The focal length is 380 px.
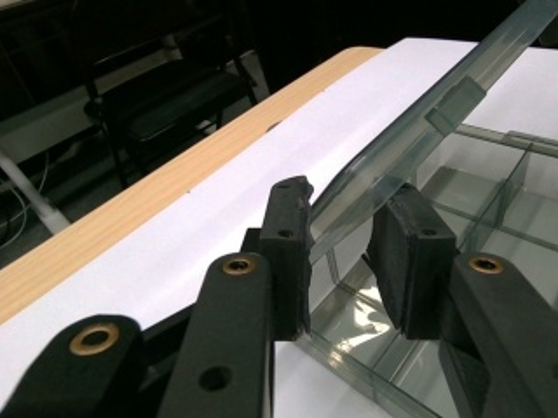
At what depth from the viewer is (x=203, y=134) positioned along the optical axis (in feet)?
5.83

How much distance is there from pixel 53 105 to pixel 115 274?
1.37 metres

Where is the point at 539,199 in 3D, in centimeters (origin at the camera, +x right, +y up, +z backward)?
(18.4, 0.7, -25.0)

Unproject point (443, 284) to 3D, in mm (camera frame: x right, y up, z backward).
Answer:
(35, -16, -77)

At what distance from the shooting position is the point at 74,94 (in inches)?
56.58

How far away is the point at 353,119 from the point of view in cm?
38.4

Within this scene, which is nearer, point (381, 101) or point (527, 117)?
point (527, 117)

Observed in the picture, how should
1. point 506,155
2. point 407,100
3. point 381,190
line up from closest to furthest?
point 381,190 < point 506,155 < point 407,100

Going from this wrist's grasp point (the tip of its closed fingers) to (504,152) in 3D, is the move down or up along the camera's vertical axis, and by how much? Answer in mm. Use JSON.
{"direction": "up", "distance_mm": 42}

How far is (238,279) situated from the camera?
0.226ft

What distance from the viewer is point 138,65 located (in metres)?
1.50

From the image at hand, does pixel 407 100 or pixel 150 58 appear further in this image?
pixel 150 58

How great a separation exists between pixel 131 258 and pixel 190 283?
6.4 centimetres

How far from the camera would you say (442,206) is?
0.27 metres

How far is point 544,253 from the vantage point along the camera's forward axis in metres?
0.22

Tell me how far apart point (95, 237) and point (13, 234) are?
4.644 ft

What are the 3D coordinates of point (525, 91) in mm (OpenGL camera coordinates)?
(248, 119, -357)

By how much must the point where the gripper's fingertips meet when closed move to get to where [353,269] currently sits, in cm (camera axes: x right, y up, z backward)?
(2.8, -3.7, -13.5)

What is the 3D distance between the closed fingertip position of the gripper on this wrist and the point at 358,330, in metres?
0.12

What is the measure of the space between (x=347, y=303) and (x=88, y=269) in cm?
20.7

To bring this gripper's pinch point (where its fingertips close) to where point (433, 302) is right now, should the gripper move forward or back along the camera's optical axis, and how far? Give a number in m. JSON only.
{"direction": "back", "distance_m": 0.030}

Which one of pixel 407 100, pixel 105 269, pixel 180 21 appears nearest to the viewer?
pixel 105 269

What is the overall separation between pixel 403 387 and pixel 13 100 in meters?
1.63

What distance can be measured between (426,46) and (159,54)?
51.32 inches

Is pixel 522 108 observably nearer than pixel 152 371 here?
No

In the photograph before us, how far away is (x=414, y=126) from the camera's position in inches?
3.96

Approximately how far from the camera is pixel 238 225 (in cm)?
30.6
